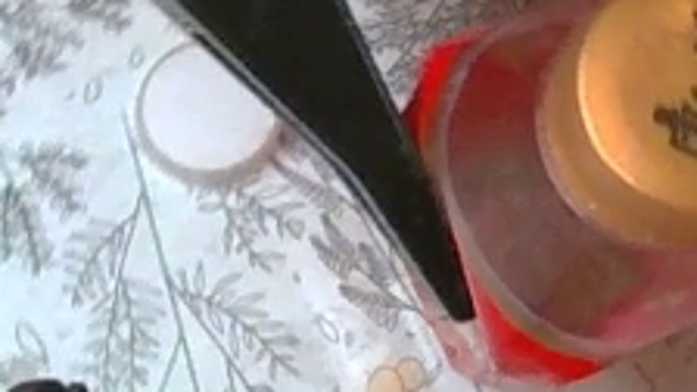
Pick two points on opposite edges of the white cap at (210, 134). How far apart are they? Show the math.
Physical size ≈ 4.0 cm
Edges: (146, 77), (252, 172)
Size in pixels = √((252 - 146)² + (172 - 77)²) = 142 px
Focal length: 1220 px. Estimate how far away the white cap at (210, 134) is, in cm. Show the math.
Depth = focal length × physical size / size in pixels = 1220 × 4.0 / 142 = 34.4 cm
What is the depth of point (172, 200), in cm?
33.0
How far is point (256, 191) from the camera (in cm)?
33.7
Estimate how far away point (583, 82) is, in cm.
12.8
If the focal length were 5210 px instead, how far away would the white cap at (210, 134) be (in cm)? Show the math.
Depth = focal length × physical size / size in pixels = 5210 × 4.0 / 142 = 146.8 cm
